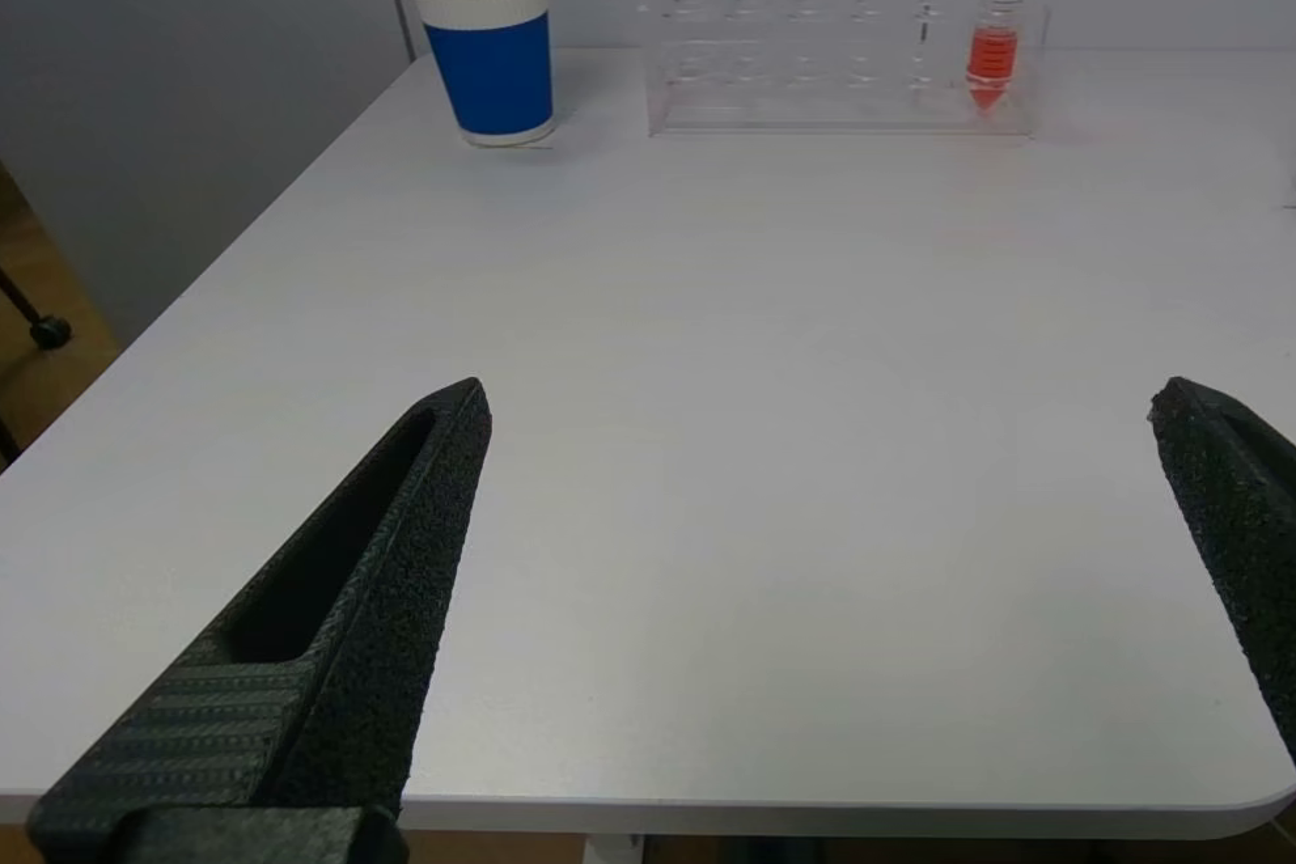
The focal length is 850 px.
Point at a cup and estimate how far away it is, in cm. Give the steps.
Pixel: (494, 53)
Edge pixels: (433, 55), (550, 50)
Size in pixels = √((550 − 433)² + (55 − 50)²) = 117 px
Actual size ≈ 6.6 cm
Distance from the camera = focal length × actual size ÷ size in pixels = 850 × 6.6 ÷ 117 = 47.9 cm
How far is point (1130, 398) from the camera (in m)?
0.327
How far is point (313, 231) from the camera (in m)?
0.437
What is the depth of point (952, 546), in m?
0.272
